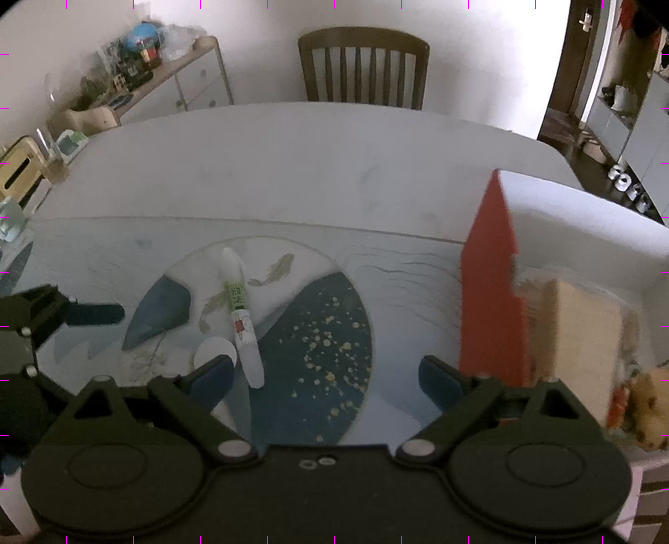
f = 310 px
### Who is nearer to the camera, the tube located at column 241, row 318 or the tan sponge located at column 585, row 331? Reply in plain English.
Between the tan sponge located at column 585, row 331 and the tube located at column 241, row 318, the nearer to the camera turns out to be the tan sponge.

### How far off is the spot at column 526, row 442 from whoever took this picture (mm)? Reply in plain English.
The camera depth at the spot at column 526, row 442 is 49 millimeters.

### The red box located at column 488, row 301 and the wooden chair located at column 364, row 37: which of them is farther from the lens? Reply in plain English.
As for the red box located at column 488, row 301 and the wooden chair located at column 364, row 37, the farther away is the wooden chair.

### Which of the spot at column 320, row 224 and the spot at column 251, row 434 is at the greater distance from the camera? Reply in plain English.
In terms of distance to the camera, between the spot at column 320, row 224 and the spot at column 251, row 434 the larger belongs to the spot at column 320, row 224.

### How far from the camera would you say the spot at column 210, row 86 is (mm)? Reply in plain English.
The spot at column 210, row 86 has a depth from the camera of 929 millimeters.

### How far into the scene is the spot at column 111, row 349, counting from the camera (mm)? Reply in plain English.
Along the camera's viewing axis, the spot at column 111, row 349 is 261 millimeters out.

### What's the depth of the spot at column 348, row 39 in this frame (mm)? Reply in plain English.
The distance between the camera and the spot at column 348, row 39 comes out to 806 millimeters.

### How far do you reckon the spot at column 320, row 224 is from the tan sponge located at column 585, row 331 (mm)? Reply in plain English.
Straight-line distance, the spot at column 320, row 224 to the tan sponge located at column 585, row 331: 266 millimeters.

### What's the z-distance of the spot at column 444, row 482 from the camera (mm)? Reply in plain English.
The spot at column 444, row 482 lies at roughly 44 millimeters from the camera.

